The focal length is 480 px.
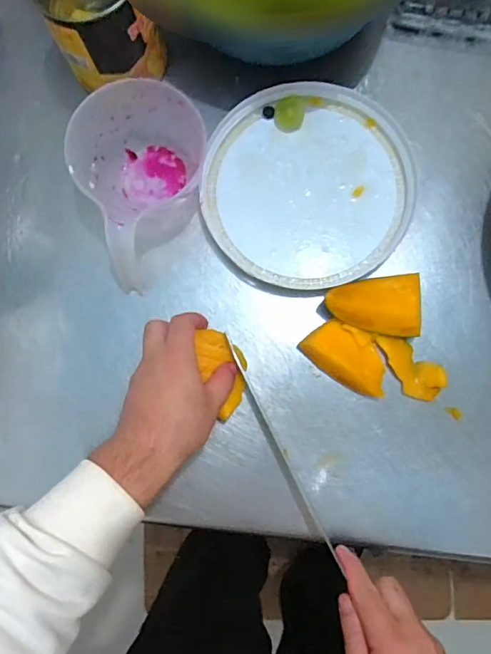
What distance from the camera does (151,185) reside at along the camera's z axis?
48.7 centimetres

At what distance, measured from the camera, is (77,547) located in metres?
0.30

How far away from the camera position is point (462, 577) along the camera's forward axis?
1.22m

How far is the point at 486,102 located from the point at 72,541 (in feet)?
1.77

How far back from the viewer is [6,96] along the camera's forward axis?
0.51 m

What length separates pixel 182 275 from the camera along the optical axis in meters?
0.48

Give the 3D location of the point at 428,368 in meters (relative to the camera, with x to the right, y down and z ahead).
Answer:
(0.173, 0.039, 0.452)

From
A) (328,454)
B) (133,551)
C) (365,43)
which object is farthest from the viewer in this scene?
(133,551)

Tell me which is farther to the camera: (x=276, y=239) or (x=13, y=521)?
(x=276, y=239)

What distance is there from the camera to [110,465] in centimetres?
33.7

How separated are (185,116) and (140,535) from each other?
111.4 cm

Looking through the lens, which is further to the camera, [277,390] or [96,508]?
[277,390]

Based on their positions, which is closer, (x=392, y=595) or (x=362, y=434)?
(x=392, y=595)

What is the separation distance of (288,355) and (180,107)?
0.25 metres

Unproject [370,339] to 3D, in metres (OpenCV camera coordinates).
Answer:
(0.117, 0.012, 0.452)

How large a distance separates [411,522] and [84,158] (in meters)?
0.45

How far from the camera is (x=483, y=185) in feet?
1.57

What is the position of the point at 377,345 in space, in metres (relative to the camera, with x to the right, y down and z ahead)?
(0.125, 0.017, 0.455)

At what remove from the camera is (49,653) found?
0.28 metres

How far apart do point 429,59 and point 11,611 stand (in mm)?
587

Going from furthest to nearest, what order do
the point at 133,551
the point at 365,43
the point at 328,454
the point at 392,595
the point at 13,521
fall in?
the point at 133,551 > the point at 365,43 > the point at 328,454 > the point at 392,595 > the point at 13,521

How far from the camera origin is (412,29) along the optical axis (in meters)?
0.49

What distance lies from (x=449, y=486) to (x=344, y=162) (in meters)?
0.33
